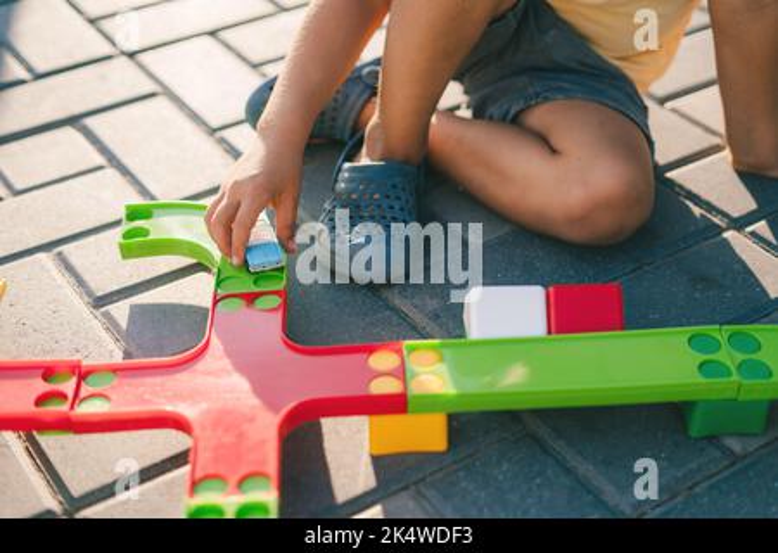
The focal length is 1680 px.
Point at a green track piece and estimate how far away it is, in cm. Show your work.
Location: (567, 372)
Opposite edges: (408, 375), (730, 365)
Apparent size = sqrt((730 - 408)^2 + (375 - 365)^2) = 322 px
Actual size: about 24.2 cm
Depth = focal length * actual size / apparent size = 1680 * 24.2 / 322 = 126.3 cm
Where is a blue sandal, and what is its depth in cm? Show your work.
Location: (367, 206)
Opposite edges: (350, 279), (382, 161)
Apparent size = sqrt((382 - 350)^2 + (279 - 161)^2) = 122 px
Actual size: about 10.8 cm
Depth = focal length * actual size / apparent size = 1680 * 10.8 / 122 = 148.7 cm
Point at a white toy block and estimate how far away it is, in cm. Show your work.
Location: (505, 311)
Opposite edges: (465, 313), (545, 310)
Apparent size = sqrt((545 - 465)^2 + (313 - 310)^2) = 80 px
Actual size: about 6.2 cm
Depth = focal length * actual size / apparent size = 1680 * 6.2 / 80 = 130.2 cm
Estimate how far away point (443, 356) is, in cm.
127.9
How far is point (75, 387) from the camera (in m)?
1.264
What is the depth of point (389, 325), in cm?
140.6
